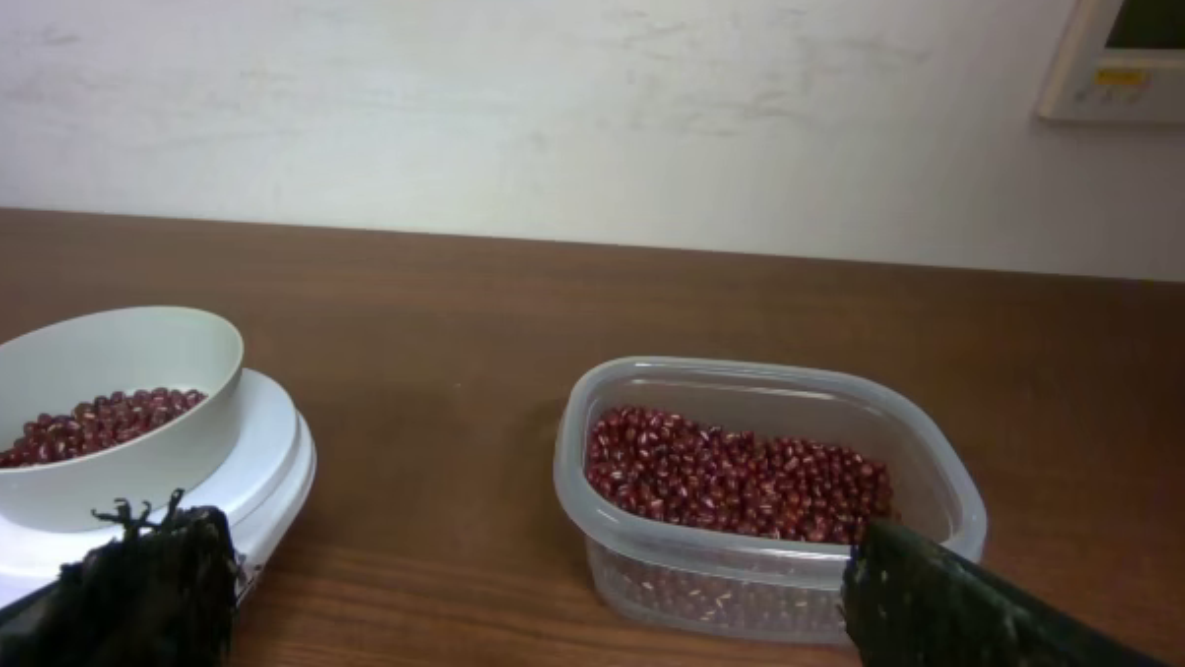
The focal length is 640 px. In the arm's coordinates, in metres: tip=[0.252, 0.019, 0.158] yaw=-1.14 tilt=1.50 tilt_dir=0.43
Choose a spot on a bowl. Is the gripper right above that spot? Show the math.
Bowl: at (105, 380)
Where the gripper would land: below the image
Error right in the image: about -0.228 m
Error up in the image: about 0.199 m
Image right, in the arm's axes = (cos(yaw), sin(yaw)) = (cos(-1.14), sin(-1.14)) = (0.418, -0.909)
Image up, in the arm's axes = (-sin(yaw), cos(yaw)) = (0.909, 0.418)
Move = error right * image right + error up * image up = -0.228 * (0.418, -0.909) + 0.199 * (0.909, 0.418) = (0.086, 0.290) m
Goal = tip + move = (0.252, 0.019) + (0.086, 0.290) = (0.338, 0.309) m
Distance to move = sqrt(0.086^2 + 0.290^2) = 0.302 m
Lined up (within 0.02 m)? 0.302 >= 0.02, so no
